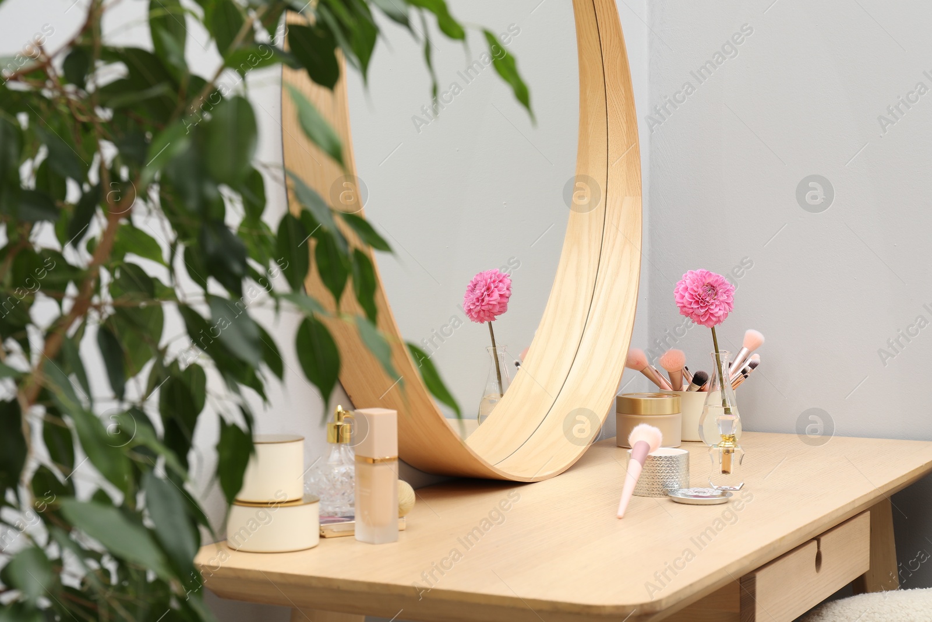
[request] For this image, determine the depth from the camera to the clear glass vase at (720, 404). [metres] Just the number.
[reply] 1.641
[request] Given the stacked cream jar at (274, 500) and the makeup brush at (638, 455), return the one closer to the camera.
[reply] stacked cream jar
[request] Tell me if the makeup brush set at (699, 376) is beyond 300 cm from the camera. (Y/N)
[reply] N
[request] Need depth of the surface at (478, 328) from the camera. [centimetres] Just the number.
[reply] 156.3
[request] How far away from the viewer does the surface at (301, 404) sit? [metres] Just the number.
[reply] 1.318
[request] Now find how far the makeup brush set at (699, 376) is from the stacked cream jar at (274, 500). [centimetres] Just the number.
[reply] 83.2
